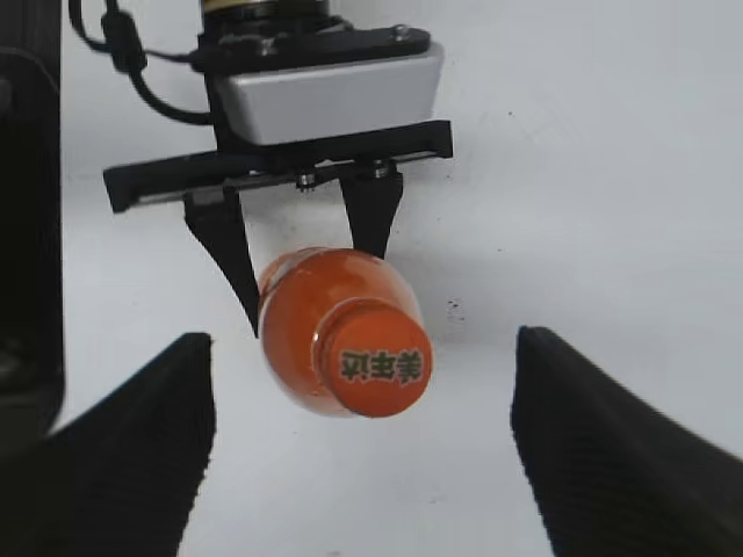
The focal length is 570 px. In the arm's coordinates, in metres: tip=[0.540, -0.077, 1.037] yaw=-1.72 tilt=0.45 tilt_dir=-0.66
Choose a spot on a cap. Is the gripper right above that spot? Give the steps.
Cap: pixel (374, 359)
Going straight down, the gripper lands at: (337, 347)
Gap right in the picture ≈ 0.010 m
Gap up in the picture ≈ -0.004 m
Picture right, in the arm's axes = (cos(yaw), sin(yaw)) = (cos(-1.72), sin(-1.72)) = (-0.149, -0.989)
Picture up, in the arm's axes = (-sin(yaw), cos(yaw)) = (0.989, -0.149)
Move = gap right * picture right + gap up * picture up = 0.010 * (-0.149, -0.989) + (-0.004) * (0.989, -0.149) = (-0.005, -0.009) m
Goal = tip + move = (0.540, -0.077) + (-0.005, -0.009) = (0.535, -0.086) m
Distance to move = sqrt((-0.005)^2 + (-0.009)^2) = 0.010 m
Lined up (within 0.02 m)? 0.010 < 0.02, so yes
